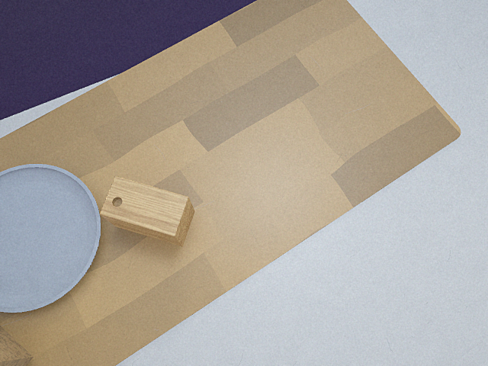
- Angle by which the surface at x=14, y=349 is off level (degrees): 90
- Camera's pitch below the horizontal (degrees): 72
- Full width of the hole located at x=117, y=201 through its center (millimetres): 8
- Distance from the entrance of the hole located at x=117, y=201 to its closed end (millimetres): 6
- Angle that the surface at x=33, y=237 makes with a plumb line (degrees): 90
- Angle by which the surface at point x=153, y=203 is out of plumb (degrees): 90
